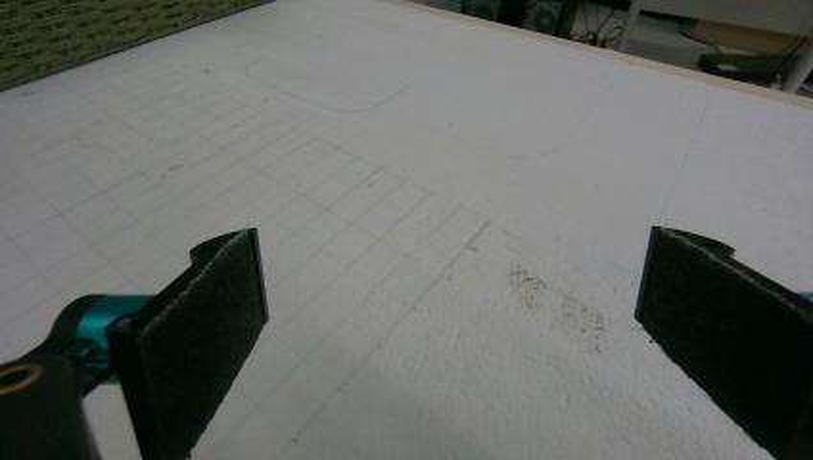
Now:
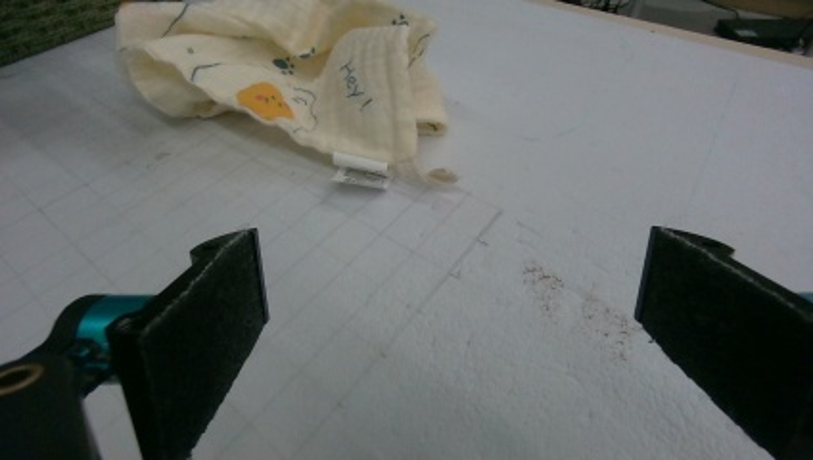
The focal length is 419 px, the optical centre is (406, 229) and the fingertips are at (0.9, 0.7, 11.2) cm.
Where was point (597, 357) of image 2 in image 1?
[574, 349]
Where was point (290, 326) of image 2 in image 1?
[295, 320]
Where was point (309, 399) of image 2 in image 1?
[312, 384]
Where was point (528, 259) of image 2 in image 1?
[513, 263]
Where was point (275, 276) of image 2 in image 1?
[280, 277]
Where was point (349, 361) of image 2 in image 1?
[349, 351]
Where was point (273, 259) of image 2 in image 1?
[278, 262]
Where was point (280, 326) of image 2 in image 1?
[286, 321]
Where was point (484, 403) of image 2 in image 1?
[472, 389]
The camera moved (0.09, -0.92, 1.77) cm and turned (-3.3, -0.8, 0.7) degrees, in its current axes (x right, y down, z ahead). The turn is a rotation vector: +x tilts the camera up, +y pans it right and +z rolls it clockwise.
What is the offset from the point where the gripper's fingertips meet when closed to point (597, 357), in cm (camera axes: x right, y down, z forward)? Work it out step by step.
In image 1: (574, 349)
Lens distortion: small
Without the rotation = (574, 349) rotated by (3.3, 0.8, -0.7) degrees = (580, 322)
Disparity in y = 322 - 357 = -35 px
Pixels from centre = 322 - 229 = 93 px
Depth = (focal length · move down - pixels from centre · move ahead) / disparity = (419 · (-0.92) - 93 · 1.77) / (-35) = (-385.48 - 164.61) / (-35) = -550.09 / (-35) = 15.7 cm
Right of the camera = (x - centre x) · depth / focal length = (597 - 406) · 15.7 / 419 = 7.2 cm
Down from the camera = (y - centre y) · depth / focal length = (357 - 229) · 15.7 / 419 = 4.8 cm
From the fingertips = (right, down, depth) - fingertips = (7.2, 4.8, 15.7) - (0.9, 0.7, 11.2) = (6.3, 4.1, 4.5) cm
Is that point where the fingertips would close? no
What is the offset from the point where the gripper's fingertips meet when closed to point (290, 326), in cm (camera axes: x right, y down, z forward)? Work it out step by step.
In image 1: (295, 320)
Lens distortion: small
Without the rotation = (295, 320) rotated by (3.3, 0.8, -0.7) degrees = (303, 296)
Disparity in y = 296 - 326 = -30 px
Pixels from centre = 296 - 229 = 67 px
Depth = (focal length · move down - pixels from centre · move ahead) / disparity = (419 · (-0.92) - 67 · 1.77) / (-30) = (-385.48 - 118.59) / (-30) = -504.07 / (-30) = 16.8 cm
Right of the camera = (x - centre x) · depth / focal length = (290 - 406) · 16.8 / 419 = -4.7 cm
Down from the camera = (y - centre y) · depth / focal length = (326 - 229) · 16.8 / 419 = 3.9 cm
From the fingertips = (right, down, depth) - fingertips = (-4.7, 3.9, 16.8) - (0.9, 0.7, 11.2) = (-5.6, 3.2, 5.6) cm
Is that point where the fingertips would close? no
